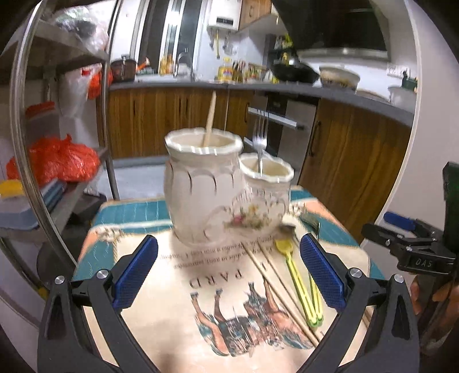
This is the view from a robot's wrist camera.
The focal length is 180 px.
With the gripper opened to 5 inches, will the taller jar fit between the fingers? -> yes
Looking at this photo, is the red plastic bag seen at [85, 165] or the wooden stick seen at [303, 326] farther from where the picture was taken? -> My answer is the red plastic bag.
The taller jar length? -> Looks like 5.9 inches.
